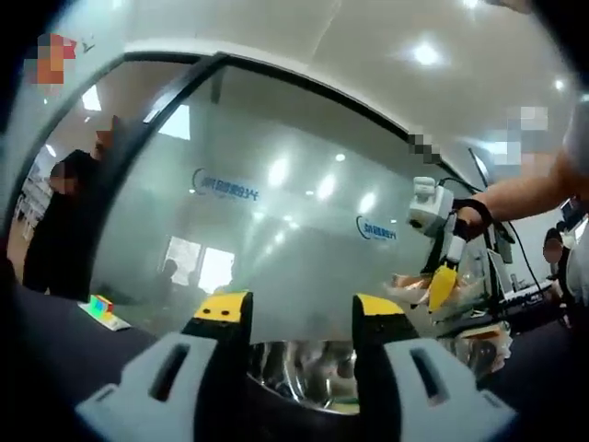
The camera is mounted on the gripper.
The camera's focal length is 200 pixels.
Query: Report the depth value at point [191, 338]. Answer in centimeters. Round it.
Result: Somewhere near 6 centimeters.
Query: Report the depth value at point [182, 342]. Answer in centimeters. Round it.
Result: Somewhere near 5 centimeters.
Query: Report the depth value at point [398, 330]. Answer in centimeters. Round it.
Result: Somewhere near 7 centimeters.
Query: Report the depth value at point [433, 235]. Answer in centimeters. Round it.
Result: Somewhere near 26 centimeters.
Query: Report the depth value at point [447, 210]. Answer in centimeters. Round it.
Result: Somewhere near 22 centimeters.
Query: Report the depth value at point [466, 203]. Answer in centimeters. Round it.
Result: Somewhere near 22 centimeters.
